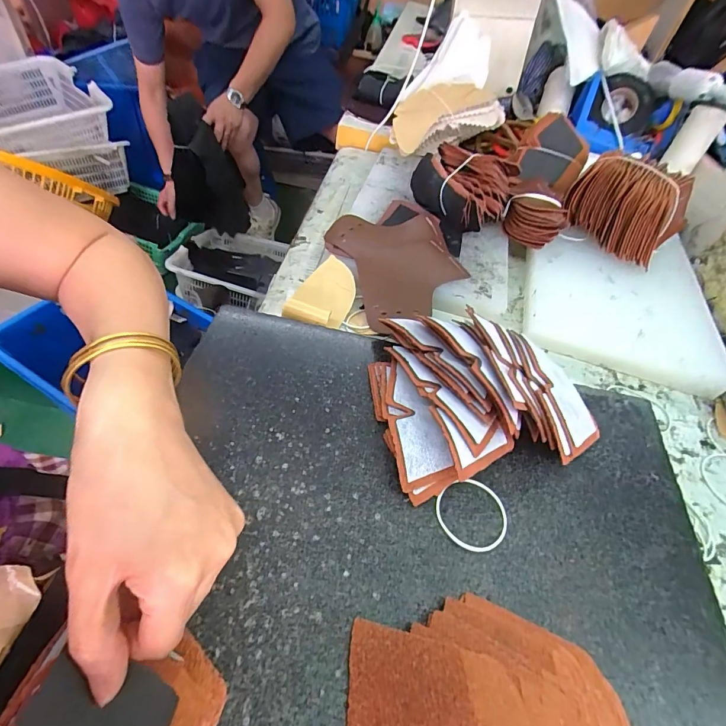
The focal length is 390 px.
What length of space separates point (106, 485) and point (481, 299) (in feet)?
1.149

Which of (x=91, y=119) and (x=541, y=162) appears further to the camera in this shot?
(x=91, y=119)

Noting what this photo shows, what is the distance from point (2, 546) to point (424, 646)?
333 millimetres

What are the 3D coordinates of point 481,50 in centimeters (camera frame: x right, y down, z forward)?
(17.2, -45.7, 57.0)

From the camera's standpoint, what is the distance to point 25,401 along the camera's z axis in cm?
101.8

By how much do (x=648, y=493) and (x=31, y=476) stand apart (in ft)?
1.658

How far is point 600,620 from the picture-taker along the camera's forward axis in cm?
23.5

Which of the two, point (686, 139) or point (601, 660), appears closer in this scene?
point (601, 660)

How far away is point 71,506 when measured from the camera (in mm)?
165

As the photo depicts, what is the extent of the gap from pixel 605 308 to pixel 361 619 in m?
0.373

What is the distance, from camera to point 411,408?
292 mm

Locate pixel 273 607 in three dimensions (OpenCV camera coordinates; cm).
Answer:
(-5.1, 13.8, 22.0)

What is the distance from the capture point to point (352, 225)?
0.442 meters

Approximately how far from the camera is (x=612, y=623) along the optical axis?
235mm

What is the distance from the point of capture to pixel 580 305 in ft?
1.331

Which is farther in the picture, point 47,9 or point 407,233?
point 47,9

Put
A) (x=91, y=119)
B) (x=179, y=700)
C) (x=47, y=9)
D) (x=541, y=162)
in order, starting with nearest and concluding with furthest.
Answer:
1. (x=179, y=700)
2. (x=541, y=162)
3. (x=91, y=119)
4. (x=47, y=9)

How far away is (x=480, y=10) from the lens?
1.668 feet

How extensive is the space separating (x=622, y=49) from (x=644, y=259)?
13.10 inches

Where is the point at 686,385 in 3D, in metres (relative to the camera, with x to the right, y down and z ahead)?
(0.314, 0.022, 0.379)

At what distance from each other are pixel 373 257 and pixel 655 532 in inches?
13.54

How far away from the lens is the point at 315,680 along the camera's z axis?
203mm

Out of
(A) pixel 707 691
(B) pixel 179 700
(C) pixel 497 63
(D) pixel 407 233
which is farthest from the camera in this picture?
(C) pixel 497 63
